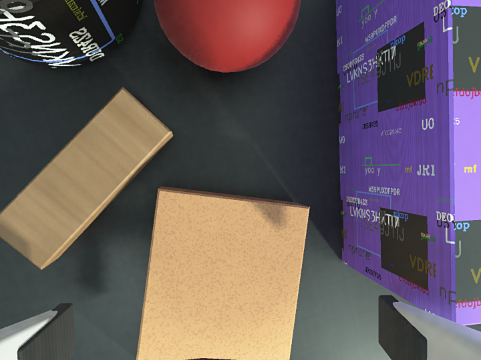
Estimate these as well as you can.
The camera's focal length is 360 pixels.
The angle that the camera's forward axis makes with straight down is 9°.
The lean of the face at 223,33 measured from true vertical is 40°.
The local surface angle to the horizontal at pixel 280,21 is 52°.
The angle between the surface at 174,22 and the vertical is 26°.
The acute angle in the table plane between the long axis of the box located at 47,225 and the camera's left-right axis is 47°.
